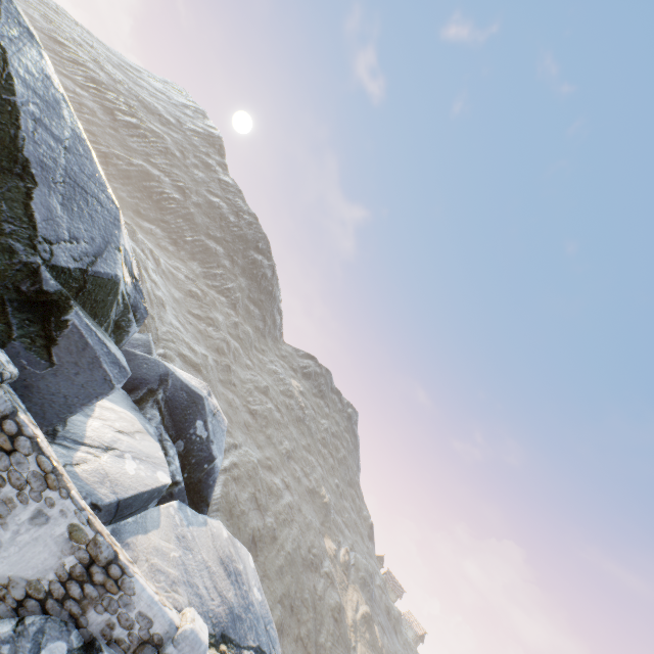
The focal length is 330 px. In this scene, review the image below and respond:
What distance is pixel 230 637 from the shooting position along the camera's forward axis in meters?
10.2

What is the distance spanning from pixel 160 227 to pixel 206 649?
73.0 m

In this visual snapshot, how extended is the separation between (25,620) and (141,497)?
3.91 metres

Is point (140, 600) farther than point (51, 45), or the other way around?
point (51, 45)

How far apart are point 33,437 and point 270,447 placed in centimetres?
4985

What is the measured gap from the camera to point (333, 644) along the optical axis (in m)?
36.1

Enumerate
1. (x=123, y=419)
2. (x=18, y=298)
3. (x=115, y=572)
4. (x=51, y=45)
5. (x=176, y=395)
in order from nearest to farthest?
(x=115, y=572) → (x=18, y=298) → (x=123, y=419) → (x=176, y=395) → (x=51, y=45)

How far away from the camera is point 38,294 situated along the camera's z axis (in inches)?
305

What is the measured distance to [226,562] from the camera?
12094 millimetres

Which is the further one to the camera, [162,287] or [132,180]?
[132,180]

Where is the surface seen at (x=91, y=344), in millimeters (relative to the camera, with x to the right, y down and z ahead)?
(-6055, 460, 8406)

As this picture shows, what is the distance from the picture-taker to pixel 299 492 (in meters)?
53.2

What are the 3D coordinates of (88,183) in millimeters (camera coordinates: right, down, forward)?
(-7120, -4284, 9758)

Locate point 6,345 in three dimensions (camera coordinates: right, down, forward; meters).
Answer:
(-7.28, 0.43, 7.43)

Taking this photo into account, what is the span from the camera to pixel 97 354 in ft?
28.0

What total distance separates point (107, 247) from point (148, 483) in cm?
726

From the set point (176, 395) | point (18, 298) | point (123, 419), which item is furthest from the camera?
point (176, 395)

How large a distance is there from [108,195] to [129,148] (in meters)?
72.3

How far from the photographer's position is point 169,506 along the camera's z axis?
10656 mm

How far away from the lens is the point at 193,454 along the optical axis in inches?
588

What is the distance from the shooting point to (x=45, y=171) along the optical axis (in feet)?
27.3

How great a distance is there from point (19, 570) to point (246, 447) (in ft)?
133

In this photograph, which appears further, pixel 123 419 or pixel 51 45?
pixel 51 45
